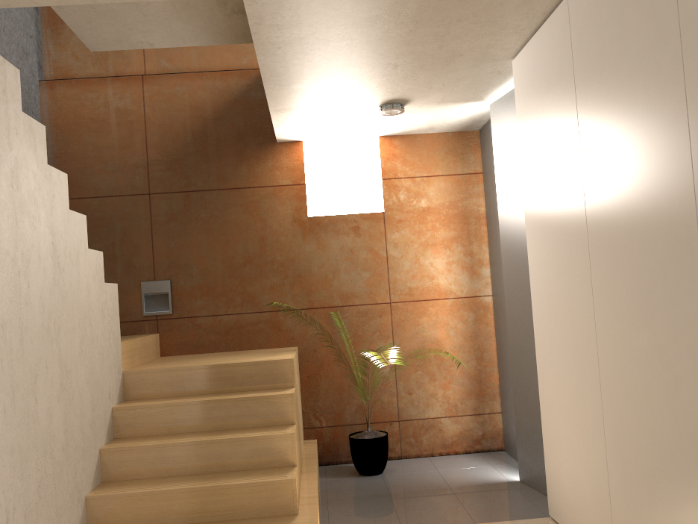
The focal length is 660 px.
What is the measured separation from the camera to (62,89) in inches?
202

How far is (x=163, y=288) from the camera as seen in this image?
5.06m

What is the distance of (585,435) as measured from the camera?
2972 millimetres

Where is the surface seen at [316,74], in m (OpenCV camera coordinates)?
(-0.18, -1.04, 3.68)

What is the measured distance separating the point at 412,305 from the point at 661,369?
2943 millimetres

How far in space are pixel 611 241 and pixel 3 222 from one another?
240 centimetres

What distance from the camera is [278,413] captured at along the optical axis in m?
3.84

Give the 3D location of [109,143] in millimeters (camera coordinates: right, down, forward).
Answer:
(-1853, -913, 5114)

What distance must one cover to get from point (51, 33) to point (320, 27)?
10.5 feet

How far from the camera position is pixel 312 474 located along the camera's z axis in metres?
4.07

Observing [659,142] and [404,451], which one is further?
[404,451]

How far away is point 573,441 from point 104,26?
3213mm

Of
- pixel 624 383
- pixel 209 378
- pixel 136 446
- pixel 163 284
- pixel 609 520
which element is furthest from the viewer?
pixel 163 284

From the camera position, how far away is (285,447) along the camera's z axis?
3584 millimetres

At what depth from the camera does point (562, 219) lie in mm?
3080

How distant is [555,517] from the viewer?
3432 mm

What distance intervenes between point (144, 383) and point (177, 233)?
1.43m

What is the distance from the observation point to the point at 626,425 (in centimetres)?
257

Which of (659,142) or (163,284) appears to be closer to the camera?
(659,142)

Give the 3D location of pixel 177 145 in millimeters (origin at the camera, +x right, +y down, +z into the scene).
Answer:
(-1329, -900, 5142)

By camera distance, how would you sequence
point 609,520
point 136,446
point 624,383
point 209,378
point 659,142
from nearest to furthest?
point 659,142, point 624,383, point 609,520, point 136,446, point 209,378

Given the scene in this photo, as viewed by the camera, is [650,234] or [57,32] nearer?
[650,234]

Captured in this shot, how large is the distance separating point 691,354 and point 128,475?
2.82 metres
